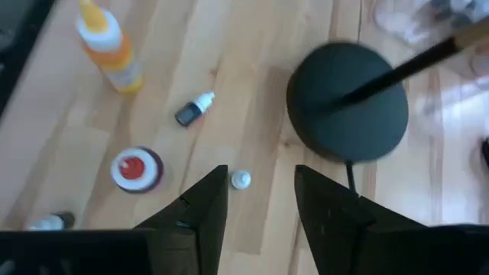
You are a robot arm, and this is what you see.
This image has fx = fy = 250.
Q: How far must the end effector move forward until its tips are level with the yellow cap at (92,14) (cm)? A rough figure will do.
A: 9 cm
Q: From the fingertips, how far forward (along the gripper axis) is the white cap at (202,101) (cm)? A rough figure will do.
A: 16 cm
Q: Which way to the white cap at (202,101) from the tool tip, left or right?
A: left
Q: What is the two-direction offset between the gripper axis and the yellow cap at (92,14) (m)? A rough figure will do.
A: 0.11 m to the left; 0.07 m up
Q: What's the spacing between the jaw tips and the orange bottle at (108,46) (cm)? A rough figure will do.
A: 16 cm
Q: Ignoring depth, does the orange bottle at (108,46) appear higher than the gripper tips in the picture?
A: yes
